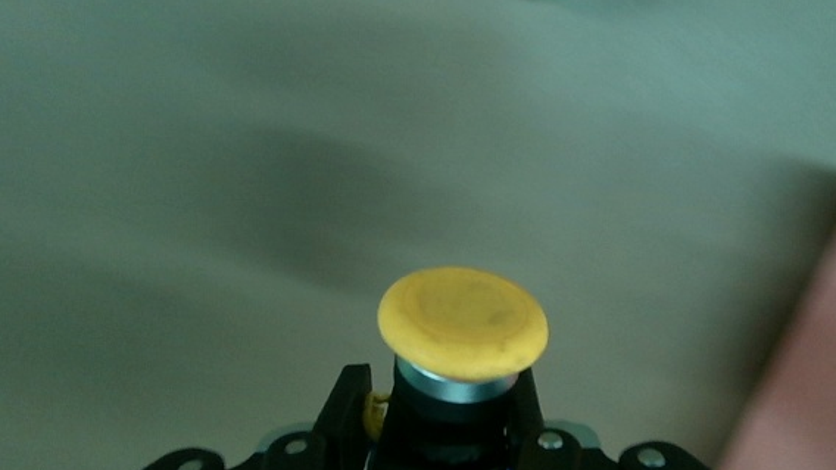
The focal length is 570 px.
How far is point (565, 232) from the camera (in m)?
0.32
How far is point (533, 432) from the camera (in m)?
0.12
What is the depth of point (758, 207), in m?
0.31
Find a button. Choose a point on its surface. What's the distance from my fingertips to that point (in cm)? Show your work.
Where the fingertips would meet: at (437, 392), depth ≈ 16.4 cm
Button: at (462, 323), depth ≈ 12.9 cm
Ahead = object depth − fingertip depth = 12.9 − 16.4 = -3.5 cm
Right of the fingertips ≈ 0.8 cm
Down from the fingertips ≈ -2.8 cm
Distance = √(ahead² + right² + down²) = √((-3.5)² + 0.8² + (-2.8)²) = 4.6 cm
